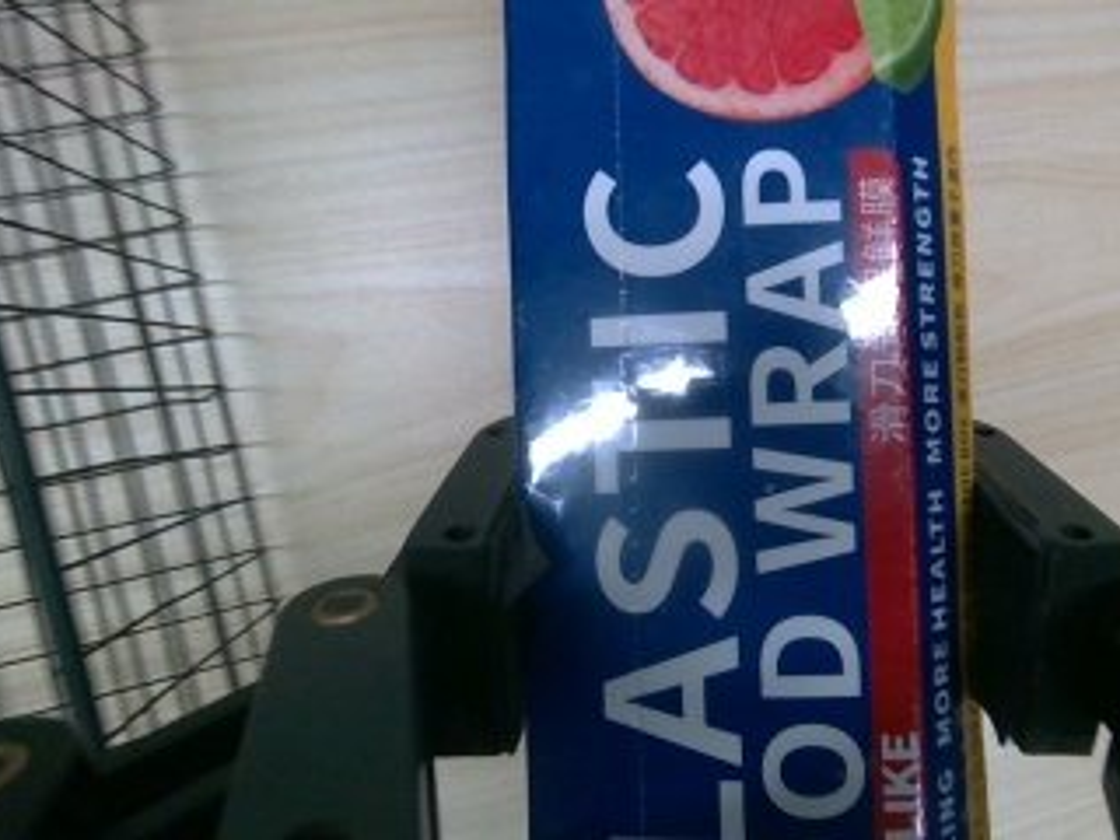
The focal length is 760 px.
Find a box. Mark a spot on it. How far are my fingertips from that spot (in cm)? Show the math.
Where the fingertips would meet: at (726, 470), depth ≈ 11.4 cm
Box: at (736, 148), depth ≈ 8.1 cm
Forward = object depth - fingertip depth = 8.1 - 11.4 = -3.3 cm
Right of the fingertips ≈ -0.2 cm
Down from the fingertips ≈ -3.6 cm
Distance = √(forward² + right² + down²) = √((-3.3)² + (-0.2)² + (-3.6)²) = 4.9 cm
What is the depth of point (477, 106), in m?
0.184
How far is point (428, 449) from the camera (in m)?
0.188
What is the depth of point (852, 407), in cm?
7.9
